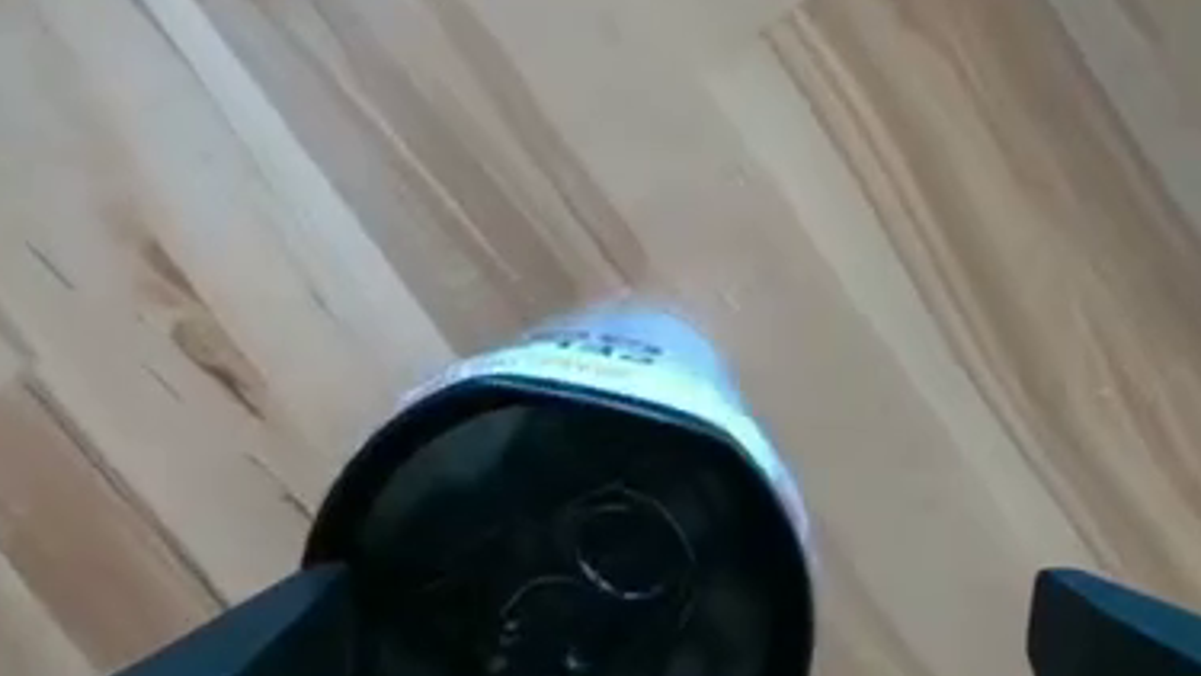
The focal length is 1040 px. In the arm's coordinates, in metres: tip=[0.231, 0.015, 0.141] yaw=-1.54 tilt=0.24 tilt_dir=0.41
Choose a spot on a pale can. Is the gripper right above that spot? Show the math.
Pale can: at (574, 575)
Where the gripper would land: (719, 586)
Offset right in the picture ≈ -0.016 m
Offset up in the picture ≈ 0.001 m
Picture right, in the arm's axes = (cos(yaw), sin(yaw)) = (cos(-1.54), sin(-1.54)) = (0.031, -1.000)
Picture up, in the arm's axes = (-sin(yaw), cos(yaw)) = (1.000, 0.031)
Move = offset right * picture right + offset up * picture up = -0.016 * (0.031, -1.000) + 0.001 * (1.000, 0.031) = (0.001, 0.016) m
Target = tip + move = (0.231, 0.015) + (0.001, 0.016) = (0.232, 0.031) m
Length of the move = sqrt(0.001^2 + 0.016^2) = 0.016 m
Lined up (within 0.02 m)? 0.016 < 0.02, so yes
